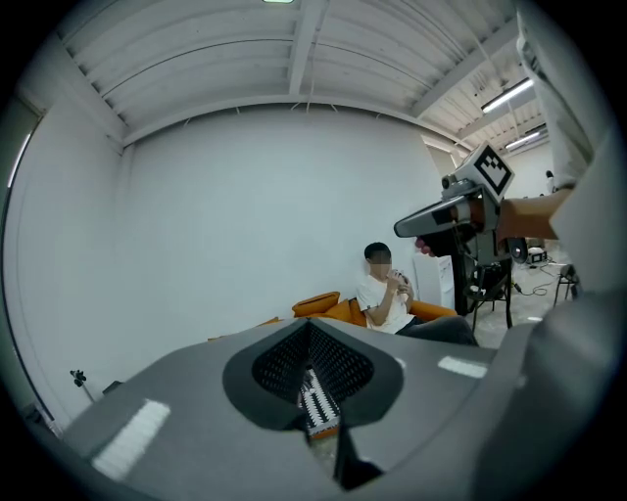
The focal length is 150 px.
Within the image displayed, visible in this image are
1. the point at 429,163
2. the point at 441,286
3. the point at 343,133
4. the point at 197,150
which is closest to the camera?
the point at 197,150

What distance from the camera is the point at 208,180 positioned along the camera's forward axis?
104.7 centimetres

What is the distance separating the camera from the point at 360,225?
1.339 m

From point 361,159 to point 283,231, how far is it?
3.816 feet

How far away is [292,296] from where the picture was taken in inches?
45.33

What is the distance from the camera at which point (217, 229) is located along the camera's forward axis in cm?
105.2

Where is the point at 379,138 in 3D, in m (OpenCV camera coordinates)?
(0.853, -1.402, 1.523)

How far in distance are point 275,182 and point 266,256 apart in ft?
2.086

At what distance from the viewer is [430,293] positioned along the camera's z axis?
1.267m

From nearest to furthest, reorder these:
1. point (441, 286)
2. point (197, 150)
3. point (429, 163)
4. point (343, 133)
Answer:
point (197, 150) → point (441, 286) → point (343, 133) → point (429, 163)

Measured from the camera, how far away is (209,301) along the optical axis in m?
0.995

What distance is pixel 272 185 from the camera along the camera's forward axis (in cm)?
117.6

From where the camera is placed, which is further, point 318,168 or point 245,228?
point 318,168

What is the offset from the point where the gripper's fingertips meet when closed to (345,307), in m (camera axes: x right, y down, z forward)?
(0.234, 0.382, 0.917)

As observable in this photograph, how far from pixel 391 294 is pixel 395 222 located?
0.864 m

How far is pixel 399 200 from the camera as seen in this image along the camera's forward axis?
1493mm

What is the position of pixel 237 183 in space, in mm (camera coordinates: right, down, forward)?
(-627, -549, 1106)

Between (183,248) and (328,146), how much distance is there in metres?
1.637

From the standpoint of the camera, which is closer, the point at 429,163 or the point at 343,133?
the point at 343,133

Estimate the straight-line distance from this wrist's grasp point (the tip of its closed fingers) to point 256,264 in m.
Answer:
1.094

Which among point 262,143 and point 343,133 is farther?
point 343,133

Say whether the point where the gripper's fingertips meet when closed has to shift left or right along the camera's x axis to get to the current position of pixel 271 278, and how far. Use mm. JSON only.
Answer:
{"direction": "left", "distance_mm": 326}

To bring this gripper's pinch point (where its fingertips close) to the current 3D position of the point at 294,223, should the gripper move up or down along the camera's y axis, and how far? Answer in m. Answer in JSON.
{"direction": "up", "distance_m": 0.260}

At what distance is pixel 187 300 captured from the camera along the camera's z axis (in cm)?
94.7

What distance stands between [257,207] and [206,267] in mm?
628

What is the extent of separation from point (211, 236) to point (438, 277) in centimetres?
206.4

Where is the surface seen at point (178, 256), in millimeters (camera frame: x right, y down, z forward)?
(-1078, 67, 954)
